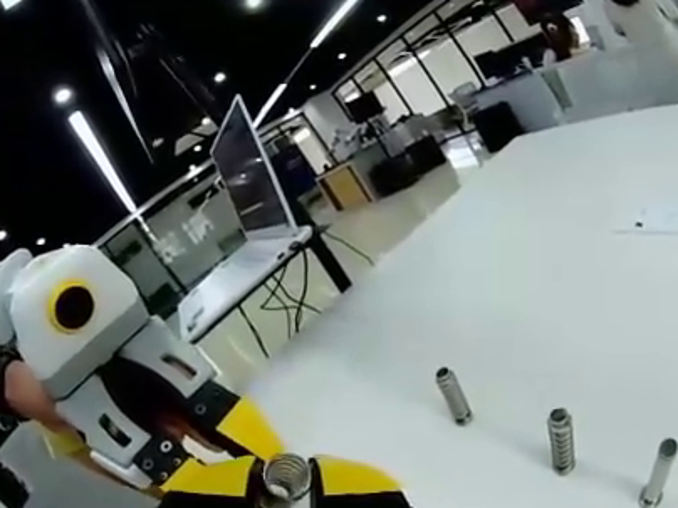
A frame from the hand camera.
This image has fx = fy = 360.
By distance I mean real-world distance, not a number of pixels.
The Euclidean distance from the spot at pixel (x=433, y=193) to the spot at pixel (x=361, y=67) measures 320cm.
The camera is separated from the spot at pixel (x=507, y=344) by 32cm.
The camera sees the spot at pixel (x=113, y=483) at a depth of 27cm.
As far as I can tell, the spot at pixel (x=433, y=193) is 388cm from the camera.
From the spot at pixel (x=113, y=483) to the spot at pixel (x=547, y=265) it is 57cm.
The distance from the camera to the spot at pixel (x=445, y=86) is 520cm.
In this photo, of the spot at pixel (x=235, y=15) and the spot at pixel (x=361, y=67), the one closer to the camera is the spot at pixel (x=235, y=15).
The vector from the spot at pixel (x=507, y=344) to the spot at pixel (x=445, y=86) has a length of 588cm.
